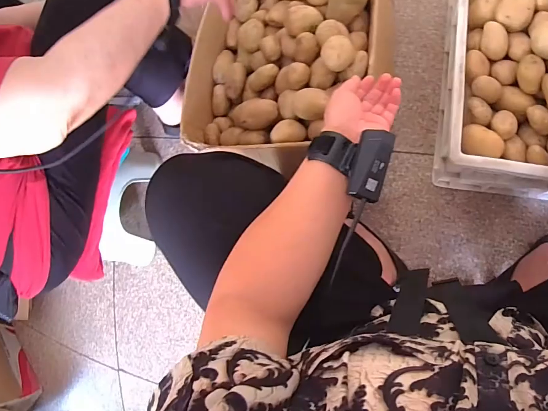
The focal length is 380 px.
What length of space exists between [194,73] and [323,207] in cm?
45.4

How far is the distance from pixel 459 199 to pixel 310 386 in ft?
1.947

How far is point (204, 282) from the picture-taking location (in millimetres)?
453

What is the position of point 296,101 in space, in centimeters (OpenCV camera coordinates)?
(3.1, -16.7, 60.1)

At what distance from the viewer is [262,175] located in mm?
450

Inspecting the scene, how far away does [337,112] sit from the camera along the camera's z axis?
0.414 metres

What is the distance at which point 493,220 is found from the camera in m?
0.670

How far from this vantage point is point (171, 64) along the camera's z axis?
26.47 inches

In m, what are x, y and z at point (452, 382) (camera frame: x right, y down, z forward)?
(0.104, 0.115, 0.202)

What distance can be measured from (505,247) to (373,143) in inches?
19.58

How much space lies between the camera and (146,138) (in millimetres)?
941

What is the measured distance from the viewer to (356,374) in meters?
0.225

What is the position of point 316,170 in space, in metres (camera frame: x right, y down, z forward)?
(0.043, -0.035, 0.384)

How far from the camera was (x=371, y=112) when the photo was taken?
47.4 centimetres

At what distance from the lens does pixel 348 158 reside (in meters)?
0.383
